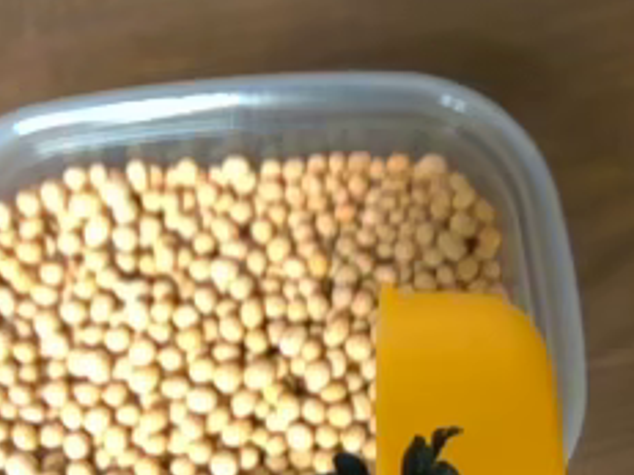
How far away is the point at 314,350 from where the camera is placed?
0.23 m

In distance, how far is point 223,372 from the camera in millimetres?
222

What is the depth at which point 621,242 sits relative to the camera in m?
0.28

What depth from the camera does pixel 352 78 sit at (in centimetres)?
22.8

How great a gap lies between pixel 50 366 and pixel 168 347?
3.0 centimetres

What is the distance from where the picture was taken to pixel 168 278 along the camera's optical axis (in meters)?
0.23

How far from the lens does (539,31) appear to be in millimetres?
305

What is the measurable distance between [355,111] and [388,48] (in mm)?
82

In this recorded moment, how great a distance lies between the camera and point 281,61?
307 mm

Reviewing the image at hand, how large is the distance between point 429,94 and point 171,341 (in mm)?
90

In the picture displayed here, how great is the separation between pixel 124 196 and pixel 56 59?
0.10 m

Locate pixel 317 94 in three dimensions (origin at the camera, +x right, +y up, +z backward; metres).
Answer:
(0.000, 0.037, -0.228)

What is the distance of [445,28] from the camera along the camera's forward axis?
12.09 inches

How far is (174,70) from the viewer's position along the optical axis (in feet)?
1.01

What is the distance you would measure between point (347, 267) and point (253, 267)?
0.96 inches

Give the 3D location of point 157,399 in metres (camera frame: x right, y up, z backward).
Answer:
(-0.039, -0.040, -0.223)

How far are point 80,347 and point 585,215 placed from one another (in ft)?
0.54

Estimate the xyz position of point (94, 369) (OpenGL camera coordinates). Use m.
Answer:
(-0.054, -0.032, -0.224)
